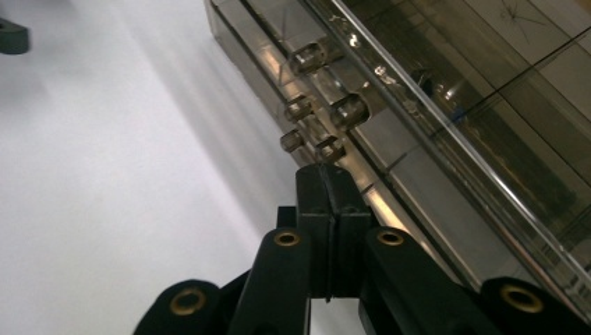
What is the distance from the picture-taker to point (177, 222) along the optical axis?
0.174 m

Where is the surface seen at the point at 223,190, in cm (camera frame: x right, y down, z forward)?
(-4.3, 1.4, 18.2)

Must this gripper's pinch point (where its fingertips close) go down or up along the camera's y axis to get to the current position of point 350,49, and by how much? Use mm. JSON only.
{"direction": "up", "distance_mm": 43}

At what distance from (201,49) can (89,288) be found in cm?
16.3

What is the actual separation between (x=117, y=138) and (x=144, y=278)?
3.39 inches

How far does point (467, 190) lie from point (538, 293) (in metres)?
0.034

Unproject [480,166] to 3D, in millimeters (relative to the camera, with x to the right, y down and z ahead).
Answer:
(51, 0, 83)

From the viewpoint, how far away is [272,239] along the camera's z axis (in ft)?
0.232

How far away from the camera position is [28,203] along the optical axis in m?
0.170

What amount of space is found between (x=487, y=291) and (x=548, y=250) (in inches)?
0.80

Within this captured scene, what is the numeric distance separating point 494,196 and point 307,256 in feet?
0.177

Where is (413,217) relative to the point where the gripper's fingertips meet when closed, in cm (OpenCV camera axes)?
(3.6, 1.2, 0.1)

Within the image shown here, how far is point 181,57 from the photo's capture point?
21.0cm

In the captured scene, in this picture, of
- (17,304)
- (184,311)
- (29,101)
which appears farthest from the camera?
(29,101)

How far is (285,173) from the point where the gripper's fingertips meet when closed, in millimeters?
77

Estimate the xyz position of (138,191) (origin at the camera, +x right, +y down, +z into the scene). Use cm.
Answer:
(-9.2, 1.4, 17.8)

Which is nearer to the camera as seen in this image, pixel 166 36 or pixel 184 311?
pixel 184 311

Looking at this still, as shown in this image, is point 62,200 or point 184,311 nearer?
point 184,311

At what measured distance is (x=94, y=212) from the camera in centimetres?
17.2

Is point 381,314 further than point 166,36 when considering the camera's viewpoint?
No

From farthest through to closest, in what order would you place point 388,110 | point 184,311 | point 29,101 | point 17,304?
point 29,101 → point 17,304 → point 388,110 → point 184,311

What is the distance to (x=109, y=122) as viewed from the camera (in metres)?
0.190

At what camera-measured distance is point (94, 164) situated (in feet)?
0.593

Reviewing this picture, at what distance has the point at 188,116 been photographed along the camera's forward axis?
0.196 m

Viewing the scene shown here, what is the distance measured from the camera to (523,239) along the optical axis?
2.59 inches

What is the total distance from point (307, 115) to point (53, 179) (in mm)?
154

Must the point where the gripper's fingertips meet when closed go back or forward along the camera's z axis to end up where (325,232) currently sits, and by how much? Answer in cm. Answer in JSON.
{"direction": "back", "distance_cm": 3.6}
